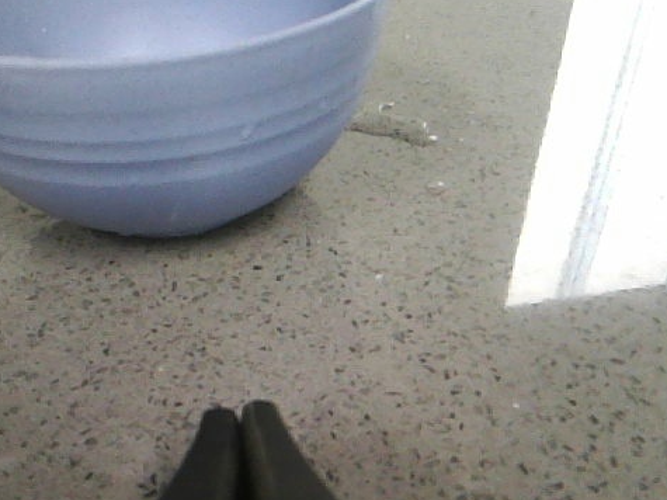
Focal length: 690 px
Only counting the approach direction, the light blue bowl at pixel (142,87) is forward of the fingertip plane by 2.4 inches.
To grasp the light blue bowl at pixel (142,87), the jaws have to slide left.
